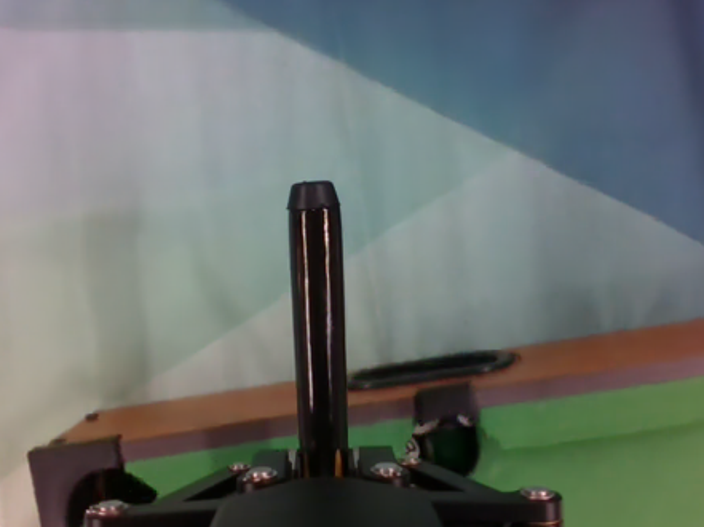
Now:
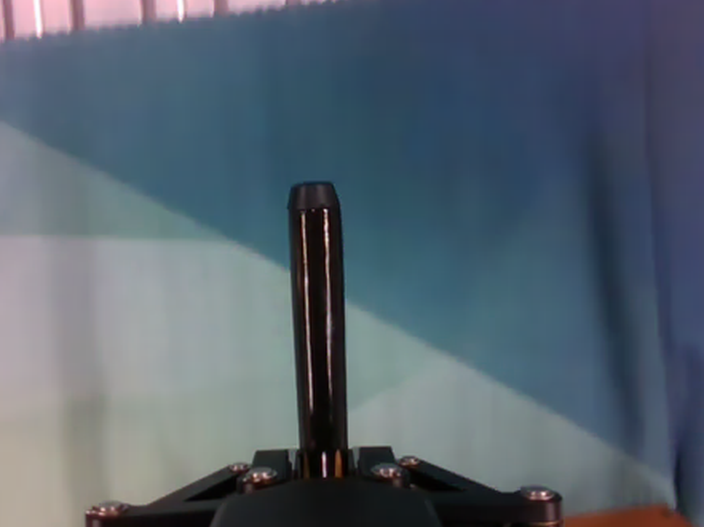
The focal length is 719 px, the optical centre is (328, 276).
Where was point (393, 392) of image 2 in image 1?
[456, 194]
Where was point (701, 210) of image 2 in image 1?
out of view
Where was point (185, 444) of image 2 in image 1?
[225, 261]
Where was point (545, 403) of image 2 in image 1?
[628, 200]
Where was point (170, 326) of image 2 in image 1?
[204, 128]
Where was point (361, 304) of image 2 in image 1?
[413, 95]
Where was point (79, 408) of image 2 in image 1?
[105, 223]
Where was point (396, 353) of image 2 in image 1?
[458, 150]
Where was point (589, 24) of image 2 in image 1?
out of view
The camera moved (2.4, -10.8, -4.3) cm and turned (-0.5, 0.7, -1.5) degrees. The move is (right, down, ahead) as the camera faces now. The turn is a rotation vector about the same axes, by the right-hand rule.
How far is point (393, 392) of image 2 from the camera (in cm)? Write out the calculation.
In image 1: (456, 194)
Lens distortion: small
Corrected for the turn = (456, 194) rotated by (0.5, -0.7, 1.5) degrees = (449, 191)
Shift in y = 191 − 392 = -201 px
Pixels from centre = 191 − 276 = -85 px
Depth = (focal length × move down − pixels from centre × move ahead) ÷ shift = (719 × (-10.8) − (-85) × (-4.3)) ÷ (-201) = (-7765.2 − 365.5) ÷ (-201) = -8130.7 ÷ (-201) = 40.5 cm
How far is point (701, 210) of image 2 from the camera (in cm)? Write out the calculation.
In image 1: out of view, so can't triangulate
Depth ≈ 39.2 cm
